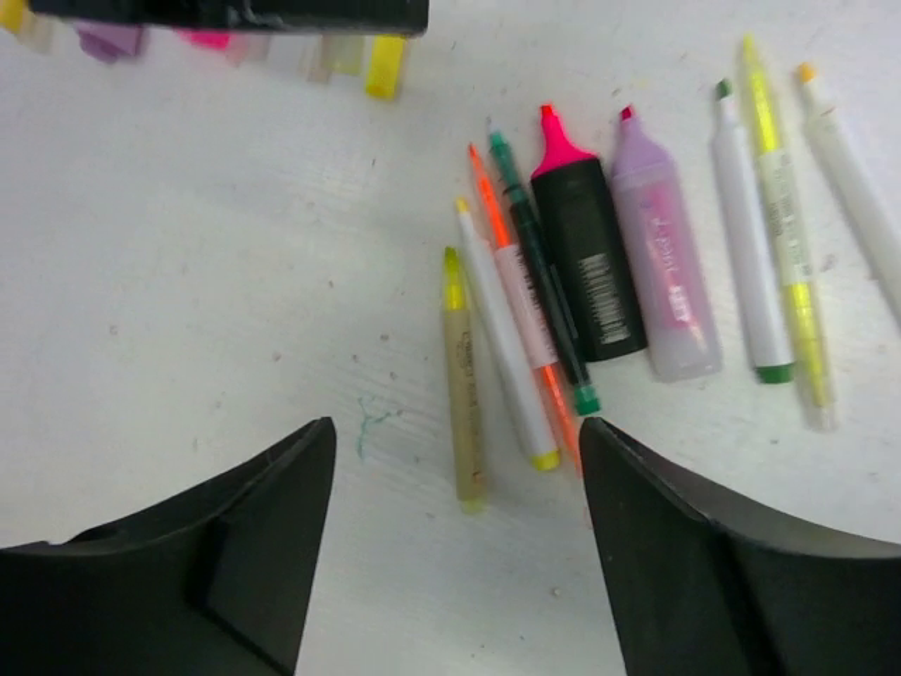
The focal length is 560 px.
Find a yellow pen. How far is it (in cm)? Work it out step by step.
Location: (775, 162)
Edge pixels: (749, 37), (826, 430)
Apparent size = √((826 - 749)² + (430 - 37)²) = 400 px
Physical size ≈ 14.6 cm
Depth = focal length · physical size / apparent size = 560 · 14.6 / 400 = 20.4 cm
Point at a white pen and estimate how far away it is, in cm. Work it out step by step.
Location: (742, 207)
Edge pixels: (717, 87), (776, 383)
Apparent size = √((776 - 717)² + (383 - 87)²) = 302 px
Physical size ≈ 11.1 cm
Depth = focal length · physical size / apparent size = 560 · 11.1 / 302 = 20.6 cm
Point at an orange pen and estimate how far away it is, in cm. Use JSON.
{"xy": [508, 257], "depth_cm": 21.4}
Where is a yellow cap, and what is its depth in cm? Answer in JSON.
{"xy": [805, 69], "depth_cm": 19.6}
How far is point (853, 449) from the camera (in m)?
0.20
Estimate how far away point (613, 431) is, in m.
0.14
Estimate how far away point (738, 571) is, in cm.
6.6
